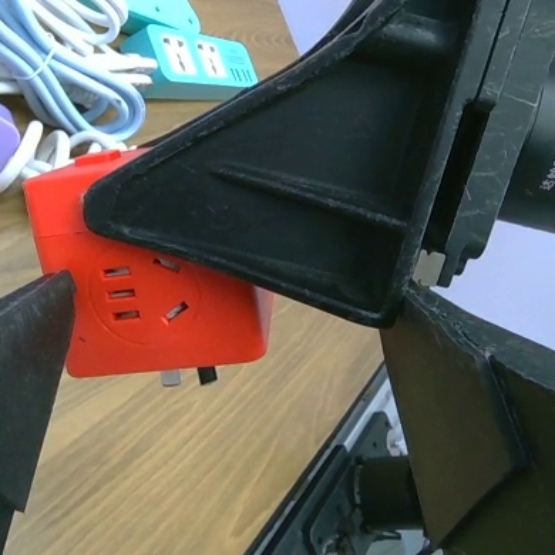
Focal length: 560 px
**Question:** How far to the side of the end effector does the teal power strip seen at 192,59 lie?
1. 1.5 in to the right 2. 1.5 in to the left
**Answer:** 2

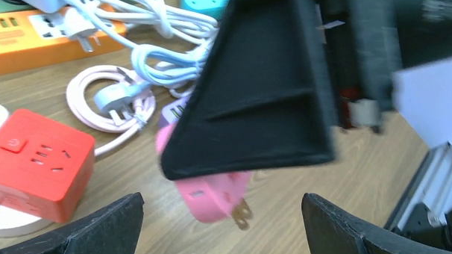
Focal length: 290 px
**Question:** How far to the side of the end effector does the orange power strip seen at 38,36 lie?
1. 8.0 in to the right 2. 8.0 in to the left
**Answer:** 2

